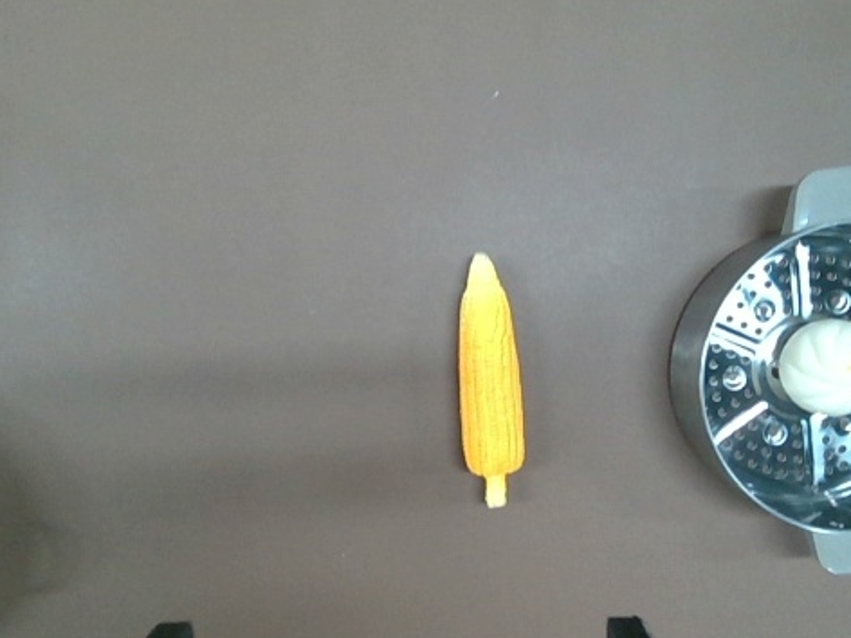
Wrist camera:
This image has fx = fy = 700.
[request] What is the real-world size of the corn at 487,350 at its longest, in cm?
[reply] roughly 20.6 centimetres
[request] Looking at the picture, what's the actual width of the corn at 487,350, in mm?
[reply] roughly 47 millimetres
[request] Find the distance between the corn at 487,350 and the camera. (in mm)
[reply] roughly 545 millimetres
